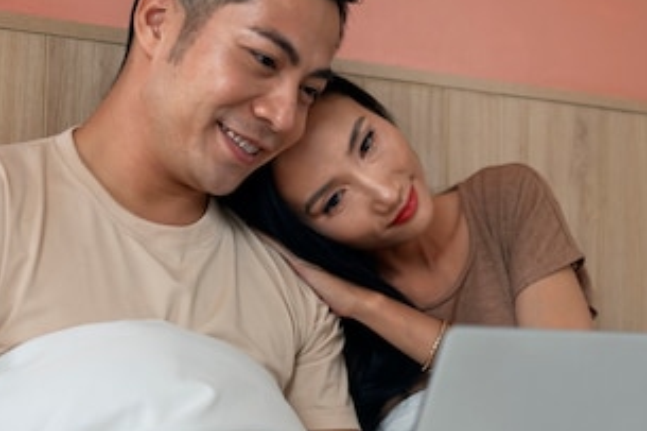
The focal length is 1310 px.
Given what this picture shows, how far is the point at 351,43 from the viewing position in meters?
2.01

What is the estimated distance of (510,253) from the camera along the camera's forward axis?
183 cm

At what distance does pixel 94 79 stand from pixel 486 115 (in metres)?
0.65

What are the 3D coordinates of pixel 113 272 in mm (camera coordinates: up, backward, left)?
(-60, -1388, 218)

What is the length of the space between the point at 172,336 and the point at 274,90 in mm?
320

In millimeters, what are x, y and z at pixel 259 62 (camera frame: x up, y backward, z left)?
(166, -1443, 69)

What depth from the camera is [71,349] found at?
1.25m

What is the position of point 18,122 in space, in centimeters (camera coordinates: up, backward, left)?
(12, -169, 38)

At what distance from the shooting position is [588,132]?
2180 millimetres

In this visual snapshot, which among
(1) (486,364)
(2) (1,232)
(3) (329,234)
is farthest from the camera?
(3) (329,234)

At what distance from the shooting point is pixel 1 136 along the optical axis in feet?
5.49

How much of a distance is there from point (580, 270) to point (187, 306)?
647 millimetres

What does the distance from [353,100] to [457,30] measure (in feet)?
1.54

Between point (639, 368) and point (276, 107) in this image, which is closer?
point (639, 368)

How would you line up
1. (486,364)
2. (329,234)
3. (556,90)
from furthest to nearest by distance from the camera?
(556,90), (329,234), (486,364)

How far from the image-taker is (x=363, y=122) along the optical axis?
1670 mm

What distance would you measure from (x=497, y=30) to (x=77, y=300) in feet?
3.50

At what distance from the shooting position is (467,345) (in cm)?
80

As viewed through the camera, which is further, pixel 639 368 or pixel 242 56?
pixel 242 56

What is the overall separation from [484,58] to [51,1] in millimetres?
731

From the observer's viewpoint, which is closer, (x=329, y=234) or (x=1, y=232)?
(x=1, y=232)

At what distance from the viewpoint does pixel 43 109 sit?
5.58 ft

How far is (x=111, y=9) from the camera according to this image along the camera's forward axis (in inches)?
71.0
